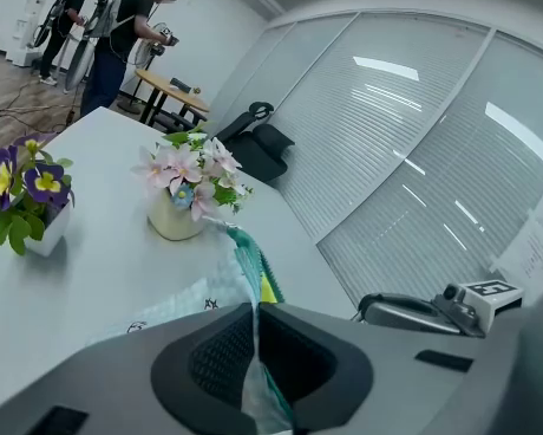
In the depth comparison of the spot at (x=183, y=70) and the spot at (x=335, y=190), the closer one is the spot at (x=335, y=190).
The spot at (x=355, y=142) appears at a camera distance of 84.4 centimeters.
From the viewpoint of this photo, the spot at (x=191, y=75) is 236.5 centimeters away.
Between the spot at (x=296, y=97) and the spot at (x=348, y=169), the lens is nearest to the spot at (x=348, y=169).
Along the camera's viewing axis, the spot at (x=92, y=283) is 16.1 centimeters out.
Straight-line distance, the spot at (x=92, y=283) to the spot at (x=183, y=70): 352.1 centimeters.
